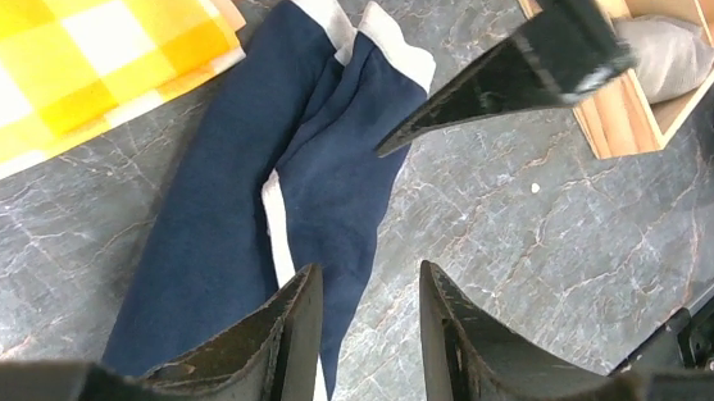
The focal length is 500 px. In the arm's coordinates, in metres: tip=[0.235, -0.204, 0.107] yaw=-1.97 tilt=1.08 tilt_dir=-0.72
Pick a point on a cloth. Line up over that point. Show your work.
Cloth: at (95, 9)
Going straight down, the gripper lands at: (270, 274)
Error right in the image ≈ -0.075 m
Error up in the image ≈ 0.104 m
Image right, in the arm's axes = (cos(yaw), sin(yaw)) = (cos(-1.97), sin(-1.97)) = (-0.389, -0.921)
Image up, in the arm's axes = (-sin(yaw), cos(yaw)) = (0.921, -0.389)
Move = error right · image right + error up · image up = -0.075 · (-0.389, -0.921) + 0.104 · (0.921, -0.389) = (0.125, 0.029) m
New position = tip + move = (0.235, -0.204) + (0.125, 0.029) = (0.360, -0.175) m
Distance to move = √(0.125² + 0.029²) = 0.128 m
Already lined up (within 0.02 m)? 0.128 ≥ 0.02, so no
